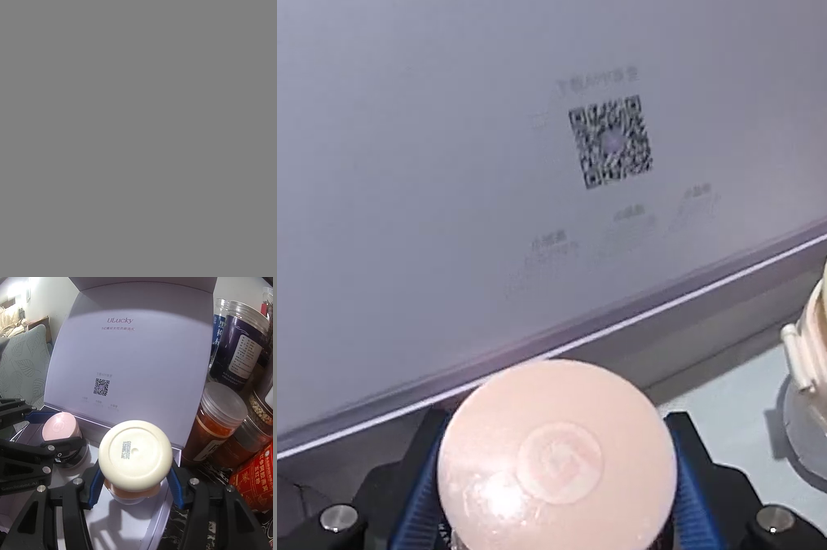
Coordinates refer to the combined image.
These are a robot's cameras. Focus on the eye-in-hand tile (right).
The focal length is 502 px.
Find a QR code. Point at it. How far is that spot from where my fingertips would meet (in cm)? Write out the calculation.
Where the fingertips would meet: pixel (559, 418), depth ≈ 13.1 cm
QR code: pixel (610, 142), depth ≈ 11.2 cm
Forward = object depth − fingertip depth = 11.2 − 13.1 = -1.9 cm
Right of the fingertips ≈ 1.2 cm
Down from the fingertips ≈ -6.8 cm
Total distance = √(forward² + right² + down²) = √((-1.9)² + 1.2² + (-6.8)²) = 7.2 cm
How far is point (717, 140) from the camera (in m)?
0.12
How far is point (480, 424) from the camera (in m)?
0.10
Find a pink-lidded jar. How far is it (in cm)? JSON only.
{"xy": [556, 483], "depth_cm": 9.4}
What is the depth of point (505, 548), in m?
0.09
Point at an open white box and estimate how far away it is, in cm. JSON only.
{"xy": [739, 409], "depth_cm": 16.9}
